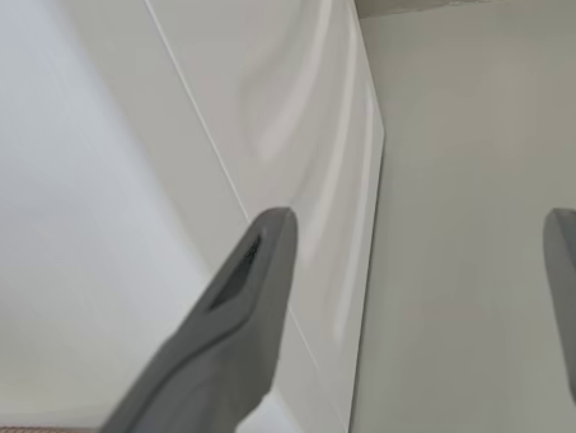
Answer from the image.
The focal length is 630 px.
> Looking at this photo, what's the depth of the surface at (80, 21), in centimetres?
22.2 centimetres.
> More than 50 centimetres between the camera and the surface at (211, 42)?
No.
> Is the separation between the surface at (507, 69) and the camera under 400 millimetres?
No.
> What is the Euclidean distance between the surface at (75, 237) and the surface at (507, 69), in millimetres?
640 millimetres.
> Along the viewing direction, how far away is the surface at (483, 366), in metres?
0.523 metres.
